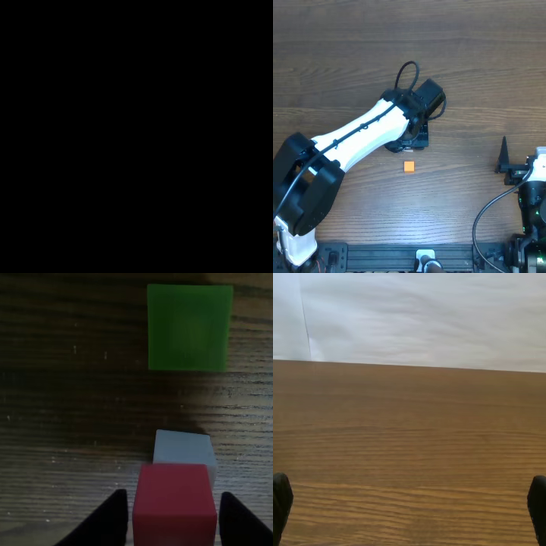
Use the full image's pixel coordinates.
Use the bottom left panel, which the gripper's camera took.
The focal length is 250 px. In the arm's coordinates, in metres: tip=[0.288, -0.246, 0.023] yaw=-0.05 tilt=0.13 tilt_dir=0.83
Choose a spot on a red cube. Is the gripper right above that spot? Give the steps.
Red cube: pixel (175, 511)
Going straight down, the gripper lands at: (169, 460)
Offset right in the picture ≈ 0.001 m
Offset up in the picture ≈ 0.015 m (measured in the arm's xy plane; from this camera angle, the point appears below the landing spot)
Picture right, in the arm's axes = (cos(yaw), sin(yaw)) = (cos(-0.05), sin(-0.05)) = (0.999, -0.050)
Picture up, in the arm's axes = (-sin(yaw), cos(yaw)) = (0.050, 0.999)
Move = offset right × picture right + offset up × picture up = 0.001 × (0.999, -0.050) + 0.015 × (0.050, 0.999) = (0.002, 0.015) m
Goal = tip + move = (0.288, -0.246) + (0.002, 0.015) = (0.290, -0.231) m
Length of the move = √(0.002² + 0.015²) = 0.015 m
Lined up (within 0.02 m)? 0.015 < 0.02, so yes
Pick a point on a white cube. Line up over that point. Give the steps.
White cube: pixel (185, 451)
Going straight down, the gripper lands at: (169, 460)
Offset right in the picture ≈ 0.007 m
Offset up in the picture ≈ 0.016 m
Picture right, in the arm's axes = (cos(yaw), sin(yaw)) = (cos(-0.05), sin(-0.05)) = (0.999, -0.050)
Picture up, in the arm's axes = (-sin(yaw), cos(yaw)) = (0.050, 0.999)
Move = offset right × picture right + offset up × picture up = 0.007 × (0.999, -0.050) + 0.016 × (0.050, 0.999) = (0.008, 0.016) m
Goal = tip + move = (0.288, -0.246) + (0.008, 0.016) = (0.296, -0.230) m
Length of the move = √(0.008² + 0.016²) = 0.018 m
Lined up already (within 0.02 m)? 0.018 < 0.02, so yes
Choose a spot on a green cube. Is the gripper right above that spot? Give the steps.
Green cube: pixel (188, 326)
Going straight down, the gripper lands at: (169, 460)
Offset right in the picture ≈ 0.007 m
Offset up in the picture ≈ 0.065 m
Picture right, in the arm's axes = (cos(yaw), sin(yaw)) = (cos(-0.05), sin(-0.05)) = (0.999, -0.050)
Picture up, in the arm's axes = (-sin(yaw), cos(yaw)) = (0.050, 0.999)
Move = offset right × picture right + offset up × picture up = 0.007 × (0.999, -0.050) + 0.065 × (0.050, 0.999) = (0.010, 0.065) m
Goal = tip + move = (0.288, -0.246) + (0.010, 0.065) = (0.298, -0.181) m
Length of the move = √(0.010² + 0.065²) = 0.066 m
Lined up (within 0.02 m)? 0.066 ≥ 0.02, so no
